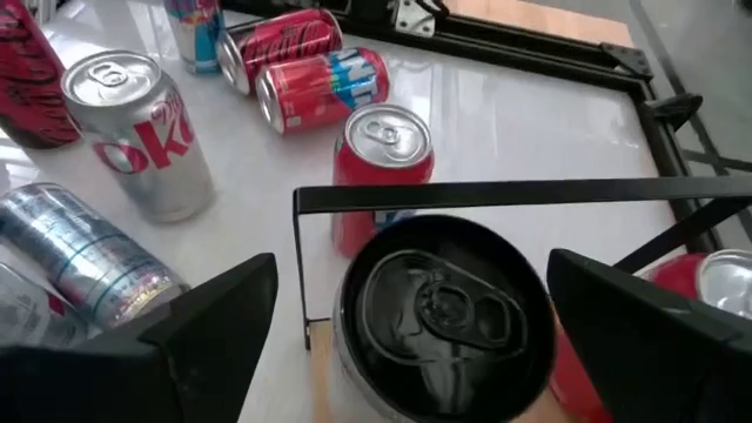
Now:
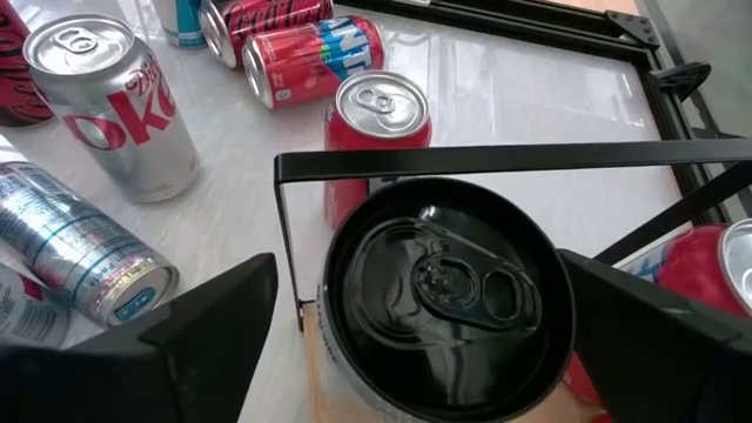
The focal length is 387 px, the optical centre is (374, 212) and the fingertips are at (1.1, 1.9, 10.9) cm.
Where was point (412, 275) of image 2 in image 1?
[416, 300]
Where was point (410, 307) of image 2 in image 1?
[413, 328]
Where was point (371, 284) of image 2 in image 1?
[379, 308]
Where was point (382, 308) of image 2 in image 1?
[388, 328]
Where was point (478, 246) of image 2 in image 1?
[474, 276]
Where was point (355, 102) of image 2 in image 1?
[363, 134]
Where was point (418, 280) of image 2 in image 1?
[421, 304]
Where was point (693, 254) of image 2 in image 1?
[674, 282]
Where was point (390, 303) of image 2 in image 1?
[395, 325]
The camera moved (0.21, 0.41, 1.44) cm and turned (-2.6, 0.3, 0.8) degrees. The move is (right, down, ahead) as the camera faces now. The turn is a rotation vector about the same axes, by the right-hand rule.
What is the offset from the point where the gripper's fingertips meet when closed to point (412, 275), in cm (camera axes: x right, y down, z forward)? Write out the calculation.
Match in image 1: (416, 300)
Lens distortion: small
With the camera's turn undone = (416, 300) rotated by (2.6, -0.3, -0.8) degrees = (415, 281)
Shift in y = 281 - 275 = 6 px, too small to triangulate
Depth by eye ~ 9.3 cm
Right of the camera = (x - centre x) * depth / focal length = (412 - 374) * 9.3 / 387 = 0.9 cm
Down from the camera = (y - centre y) * depth / focal length = (275 - 212) * 9.3 / 387 = 1.5 cm
Offset = (right, down, depth) - fingertips = (0.9, 1.5, 9.3) - (1.1, 1.9, 10.9) = (-0.2, -0.4, -1.6) cm
Would closing now pinch that exact spot? yes
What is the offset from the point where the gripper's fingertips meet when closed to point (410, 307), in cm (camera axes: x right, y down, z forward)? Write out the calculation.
Match in image 1: (413, 328)
Lens distortion: small
With the camera's turn undone = (413, 328) rotated by (2.6, -0.3, -0.8) degrees = (412, 309)
Shift in x = 412 - 410 = 2 px, too small to triangulate
Depth by eye ~ 9.0 cm
Right of the camera = (x - centre x) * depth / focal length = (410 - 374) * 9.0 / 387 = 0.8 cm
Down from the camera = (y - centre y) * depth / focal length = (307 - 212) * 9.0 / 387 = 2.2 cm
Offset = (right, down, depth) - fingertips = (0.8, 2.2, 9.0) - (1.1, 1.9, 10.9) = (-0.3, 0.3, -1.9) cm
Would closing now pinch that exact spot? yes
